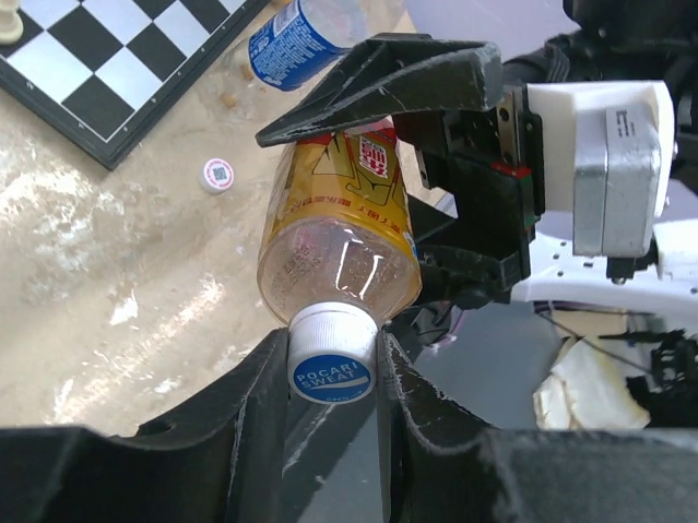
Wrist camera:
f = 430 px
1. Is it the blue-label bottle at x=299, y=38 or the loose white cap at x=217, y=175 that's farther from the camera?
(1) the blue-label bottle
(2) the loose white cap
(2) the loose white cap
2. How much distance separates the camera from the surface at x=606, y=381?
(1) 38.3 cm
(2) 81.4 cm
(2) 81.4 cm
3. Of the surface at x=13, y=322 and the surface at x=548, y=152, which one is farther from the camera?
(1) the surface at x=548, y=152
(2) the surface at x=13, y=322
(2) the surface at x=13, y=322
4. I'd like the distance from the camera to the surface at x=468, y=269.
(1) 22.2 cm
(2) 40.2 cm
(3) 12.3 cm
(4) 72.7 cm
(1) 22.2 cm
